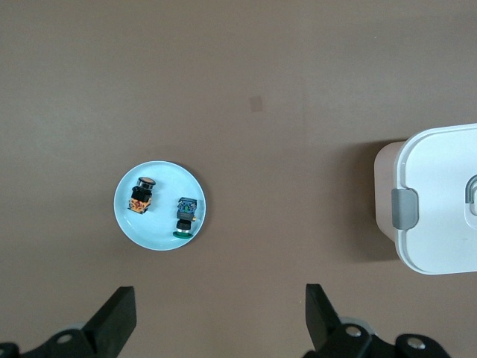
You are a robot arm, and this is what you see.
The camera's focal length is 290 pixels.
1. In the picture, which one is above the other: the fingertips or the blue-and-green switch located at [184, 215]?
the blue-and-green switch located at [184, 215]
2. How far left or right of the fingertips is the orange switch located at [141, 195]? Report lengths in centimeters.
left 18.3 cm
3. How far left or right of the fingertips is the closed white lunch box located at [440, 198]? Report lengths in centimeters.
right 31.8 cm
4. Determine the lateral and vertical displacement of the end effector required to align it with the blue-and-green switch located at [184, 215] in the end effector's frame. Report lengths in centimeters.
left 10.1 cm, down 4.0 cm
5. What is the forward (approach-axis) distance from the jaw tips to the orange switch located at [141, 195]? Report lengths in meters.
0.400 m
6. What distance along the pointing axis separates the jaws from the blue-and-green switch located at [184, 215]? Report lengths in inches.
15.8 in
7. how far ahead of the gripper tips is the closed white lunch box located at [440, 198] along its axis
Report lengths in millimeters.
281 mm
